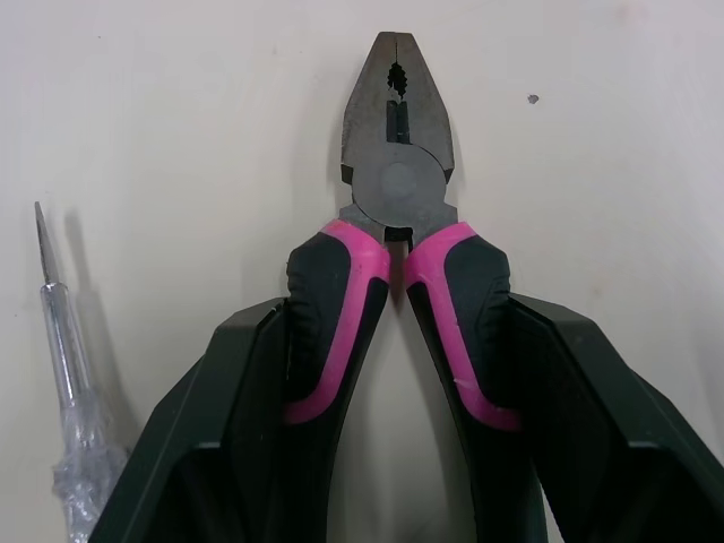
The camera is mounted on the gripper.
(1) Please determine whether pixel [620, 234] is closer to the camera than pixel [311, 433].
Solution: no
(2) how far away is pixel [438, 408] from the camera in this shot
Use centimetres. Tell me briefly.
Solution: Estimated at 9.9 centimeters.
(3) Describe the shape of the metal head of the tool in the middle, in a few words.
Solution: tapered, with a blunt tip
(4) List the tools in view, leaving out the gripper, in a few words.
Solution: pliers, clear-handled screwdriver
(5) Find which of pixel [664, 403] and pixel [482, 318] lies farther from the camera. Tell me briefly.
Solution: Pixel [482, 318] is further away.
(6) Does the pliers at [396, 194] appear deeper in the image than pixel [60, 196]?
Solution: no
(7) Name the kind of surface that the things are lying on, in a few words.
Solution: a plain, off-white flat surface
